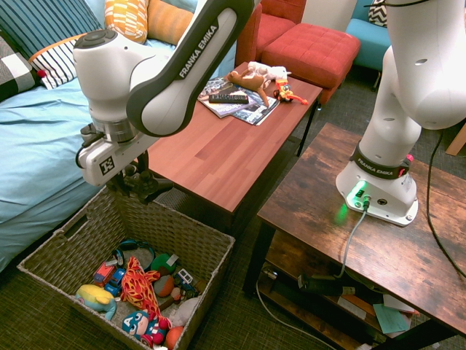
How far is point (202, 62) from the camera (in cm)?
41.2
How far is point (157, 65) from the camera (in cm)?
46.4
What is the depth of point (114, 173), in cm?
59.7
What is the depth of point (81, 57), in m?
0.441
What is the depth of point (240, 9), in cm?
38.9
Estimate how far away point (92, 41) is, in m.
0.443
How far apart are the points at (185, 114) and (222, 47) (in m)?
0.113
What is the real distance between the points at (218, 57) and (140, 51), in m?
0.148
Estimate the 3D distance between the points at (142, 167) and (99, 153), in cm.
15.0
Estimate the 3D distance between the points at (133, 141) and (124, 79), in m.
0.155
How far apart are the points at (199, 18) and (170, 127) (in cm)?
15.9
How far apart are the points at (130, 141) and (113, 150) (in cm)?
3.8
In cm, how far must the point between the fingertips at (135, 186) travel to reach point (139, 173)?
3.2
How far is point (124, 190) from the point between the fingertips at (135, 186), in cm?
4.6
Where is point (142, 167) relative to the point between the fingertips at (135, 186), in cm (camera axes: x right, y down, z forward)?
2.4, -4.5, -2.1
